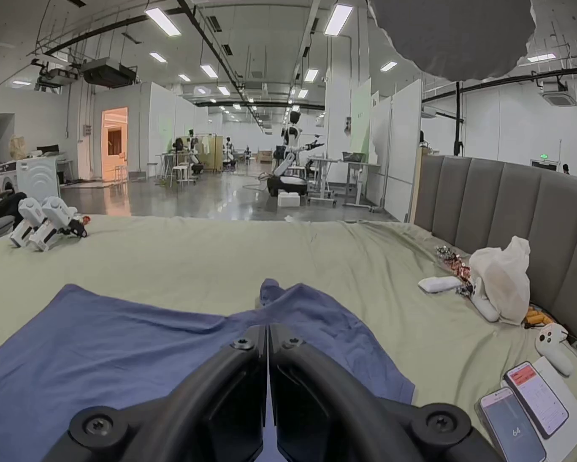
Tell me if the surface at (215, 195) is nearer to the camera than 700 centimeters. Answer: Yep.
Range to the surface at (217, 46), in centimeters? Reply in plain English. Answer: The camera is 541.4 centimeters from the surface at (217, 46).
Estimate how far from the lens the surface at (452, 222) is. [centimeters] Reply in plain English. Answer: It's roughly 80.9 centimeters from the lens.
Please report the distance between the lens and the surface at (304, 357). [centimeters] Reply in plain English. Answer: About 7.6 centimeters from the camera.
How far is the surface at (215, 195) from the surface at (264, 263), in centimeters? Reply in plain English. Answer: Close to 385.6 centimeters.
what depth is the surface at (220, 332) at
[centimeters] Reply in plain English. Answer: The surface at (220, 332) sits about 36.5 centimeters away.
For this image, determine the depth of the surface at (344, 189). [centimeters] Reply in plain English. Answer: Roughly 504.9 centimeters.
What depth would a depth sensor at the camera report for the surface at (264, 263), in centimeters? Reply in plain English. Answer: About 64.3 centimeters from the camera.
